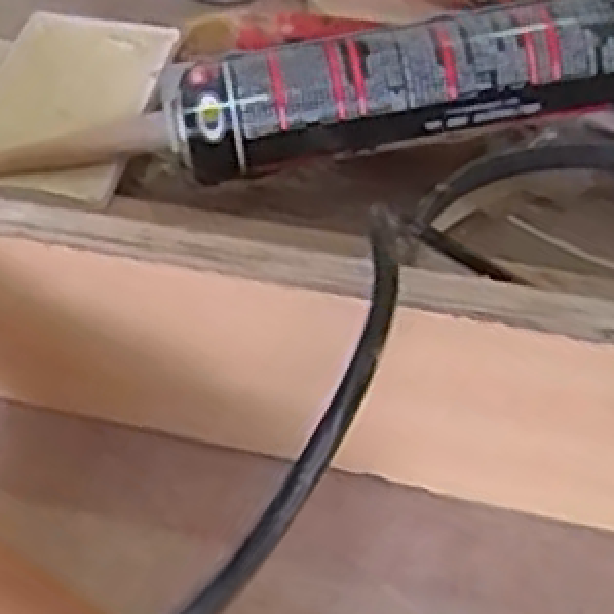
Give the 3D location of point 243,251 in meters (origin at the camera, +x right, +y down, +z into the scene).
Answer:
(-0.021, -0.018, 0.375)

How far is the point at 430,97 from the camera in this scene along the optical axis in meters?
0.475

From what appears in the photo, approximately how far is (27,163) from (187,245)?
149 mm

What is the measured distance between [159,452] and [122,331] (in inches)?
2.05

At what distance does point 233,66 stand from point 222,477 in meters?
0.171

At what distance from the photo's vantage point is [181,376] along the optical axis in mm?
405

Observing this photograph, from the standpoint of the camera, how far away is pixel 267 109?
0.475m

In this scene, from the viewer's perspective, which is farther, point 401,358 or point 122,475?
point 122,475

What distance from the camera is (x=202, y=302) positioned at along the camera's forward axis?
14.90 inches

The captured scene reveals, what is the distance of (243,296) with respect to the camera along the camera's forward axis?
37.0 cm

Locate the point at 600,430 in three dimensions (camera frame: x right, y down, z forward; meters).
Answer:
(0.090, 0.038, 0.374)

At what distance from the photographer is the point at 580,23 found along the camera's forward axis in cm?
47.5

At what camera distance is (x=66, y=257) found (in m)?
0.382

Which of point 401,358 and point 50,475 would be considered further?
point 50,475

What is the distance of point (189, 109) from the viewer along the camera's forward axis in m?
0.475

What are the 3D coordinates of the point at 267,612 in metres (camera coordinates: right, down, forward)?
(-0.013, 0.098, 0.378)

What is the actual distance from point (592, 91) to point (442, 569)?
0.204 metres

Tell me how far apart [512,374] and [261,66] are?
18.1 centimetres

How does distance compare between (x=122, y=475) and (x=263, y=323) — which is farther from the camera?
(x=122, y=475)

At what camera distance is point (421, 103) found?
47.6 cm
